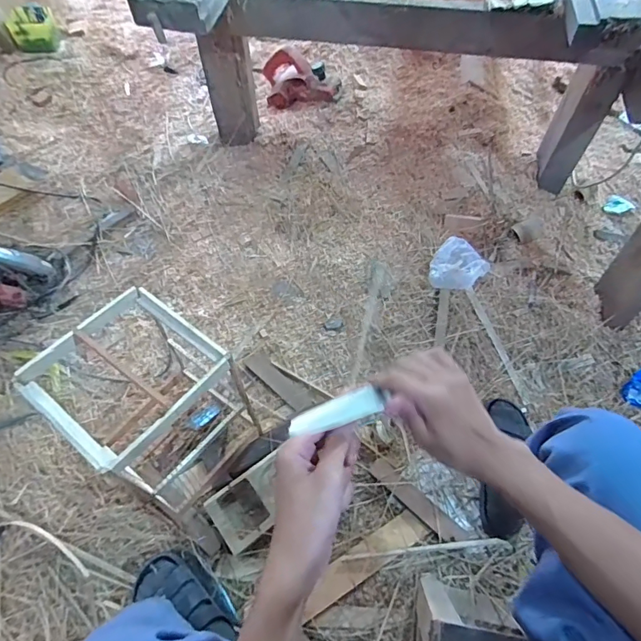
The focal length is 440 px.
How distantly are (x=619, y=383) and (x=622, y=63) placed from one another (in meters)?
0.694

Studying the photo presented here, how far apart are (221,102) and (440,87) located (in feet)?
2.230

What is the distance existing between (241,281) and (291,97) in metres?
0.634

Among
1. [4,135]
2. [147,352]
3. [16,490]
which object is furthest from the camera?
[4,135]

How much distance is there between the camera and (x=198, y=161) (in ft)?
4.522

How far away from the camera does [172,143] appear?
56.49 inches

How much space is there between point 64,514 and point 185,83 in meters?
1.425

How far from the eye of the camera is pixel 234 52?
1138mm

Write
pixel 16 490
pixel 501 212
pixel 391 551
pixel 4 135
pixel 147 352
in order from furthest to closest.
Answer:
pixel 4 135 → pixel 501 212 → pixel 147 352 → pixel 16 490 → pixel 391 551

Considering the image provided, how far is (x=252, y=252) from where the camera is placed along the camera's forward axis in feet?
4.012

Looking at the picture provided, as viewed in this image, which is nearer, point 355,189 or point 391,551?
point 391,551

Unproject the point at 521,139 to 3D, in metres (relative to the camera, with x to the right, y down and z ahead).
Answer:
(0.649, -0.580, 1.370)

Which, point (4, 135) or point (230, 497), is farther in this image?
point (4, 135)

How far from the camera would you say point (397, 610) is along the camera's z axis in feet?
2.566

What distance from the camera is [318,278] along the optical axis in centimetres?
116.3

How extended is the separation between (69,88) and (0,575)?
1449 millimetres

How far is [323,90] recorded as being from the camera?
134.0 cm

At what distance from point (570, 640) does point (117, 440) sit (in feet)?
2.789

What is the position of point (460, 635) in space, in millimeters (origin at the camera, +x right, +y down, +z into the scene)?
(161, 360, 497)

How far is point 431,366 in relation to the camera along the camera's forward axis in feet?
1.429

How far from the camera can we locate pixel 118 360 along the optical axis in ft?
3.575

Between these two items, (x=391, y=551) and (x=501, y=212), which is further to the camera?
(x=501, y=212)

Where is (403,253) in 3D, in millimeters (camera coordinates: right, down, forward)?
(226, -180, 1173)
